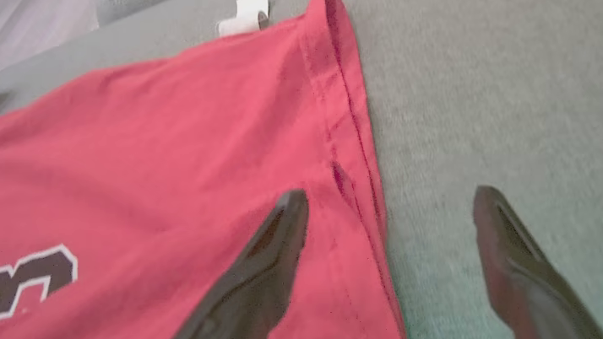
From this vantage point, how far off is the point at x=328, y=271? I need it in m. 0.150 m
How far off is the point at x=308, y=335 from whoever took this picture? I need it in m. 0.142 m
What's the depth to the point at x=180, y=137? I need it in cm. 23.0 cm
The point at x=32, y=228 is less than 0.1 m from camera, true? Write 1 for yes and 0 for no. 0
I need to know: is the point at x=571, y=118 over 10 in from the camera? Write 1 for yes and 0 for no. 0
